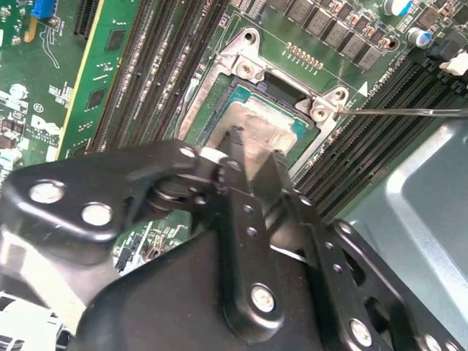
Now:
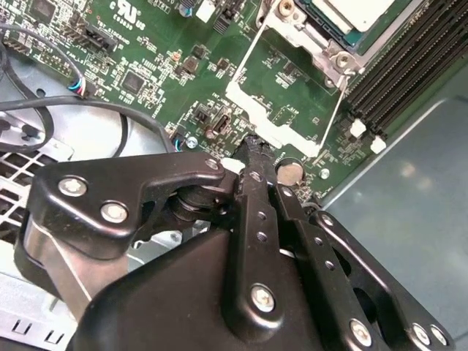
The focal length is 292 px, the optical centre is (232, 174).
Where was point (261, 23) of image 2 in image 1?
hidden
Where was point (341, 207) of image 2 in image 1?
hidden
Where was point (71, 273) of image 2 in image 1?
on the gripper
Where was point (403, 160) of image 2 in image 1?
hidden
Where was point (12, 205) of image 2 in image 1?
out of view
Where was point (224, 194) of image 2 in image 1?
moved
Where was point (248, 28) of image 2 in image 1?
hidden
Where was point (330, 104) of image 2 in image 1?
hidden
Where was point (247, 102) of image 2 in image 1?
hidden
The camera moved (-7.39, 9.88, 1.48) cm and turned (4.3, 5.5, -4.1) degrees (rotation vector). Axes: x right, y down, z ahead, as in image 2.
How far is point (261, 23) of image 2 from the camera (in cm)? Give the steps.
Match in image 1: hidden, so can't triangulate
Estimated depth ≈ 16.5 cm
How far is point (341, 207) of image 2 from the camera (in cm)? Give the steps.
Match in image 1: hidden, so can't triangulate
Estimated depth ≈ 21.3 cm
